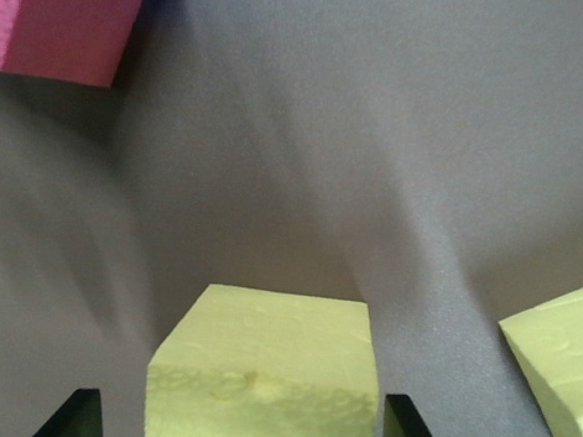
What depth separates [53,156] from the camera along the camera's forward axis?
6.91 inches

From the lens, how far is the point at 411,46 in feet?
0.521

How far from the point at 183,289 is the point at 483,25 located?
0.448 feet

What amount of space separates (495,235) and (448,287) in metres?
0.024

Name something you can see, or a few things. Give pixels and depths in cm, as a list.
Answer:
- yellow block (258, 428): 11.7 cm

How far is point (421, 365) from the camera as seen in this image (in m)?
0.177

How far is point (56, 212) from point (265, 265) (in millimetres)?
83

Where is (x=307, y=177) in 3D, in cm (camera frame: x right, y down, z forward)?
(0.5, -1.4, 16.9)

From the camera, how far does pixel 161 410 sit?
11.9 centimetres

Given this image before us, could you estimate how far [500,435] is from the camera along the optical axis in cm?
17.9

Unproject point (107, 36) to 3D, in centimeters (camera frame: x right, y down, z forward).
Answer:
(-5.9, -5.8, 15.2)

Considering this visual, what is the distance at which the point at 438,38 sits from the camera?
0.517 ft

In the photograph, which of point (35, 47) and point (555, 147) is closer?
point (35, 47)

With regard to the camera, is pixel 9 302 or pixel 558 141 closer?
pixel 558 141

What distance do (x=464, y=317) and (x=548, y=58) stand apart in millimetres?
90

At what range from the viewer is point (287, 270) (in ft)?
0.576

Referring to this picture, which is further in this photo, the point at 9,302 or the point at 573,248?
the point at 9,302

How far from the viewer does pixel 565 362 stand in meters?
0.136
